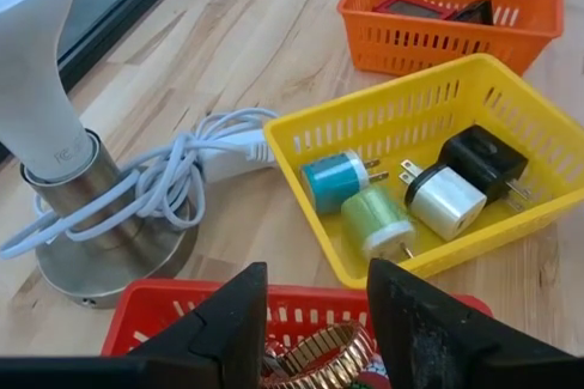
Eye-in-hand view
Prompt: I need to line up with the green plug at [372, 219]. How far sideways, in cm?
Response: The arm's lateral step to align the jaws with the green plug at [372, 219] is 3.6 cm right.

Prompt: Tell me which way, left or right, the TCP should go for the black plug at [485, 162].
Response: Compared with the jaws, the black plug at [485, 162] is off to the right.

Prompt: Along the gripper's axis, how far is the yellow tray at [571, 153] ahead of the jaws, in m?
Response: Projected onto the approach axis, the distance from the fingertips to the yellow tray at [571, 153] comes to 0.112 m.

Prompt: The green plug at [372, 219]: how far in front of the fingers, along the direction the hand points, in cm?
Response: Only counting the approach direction, the green plug at [372, 219] is forward of the fingertip plane by 9.7 cm.

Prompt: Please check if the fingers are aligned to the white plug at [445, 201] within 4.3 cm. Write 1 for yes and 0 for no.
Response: 0

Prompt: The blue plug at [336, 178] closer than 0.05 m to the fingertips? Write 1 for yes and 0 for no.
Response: 0

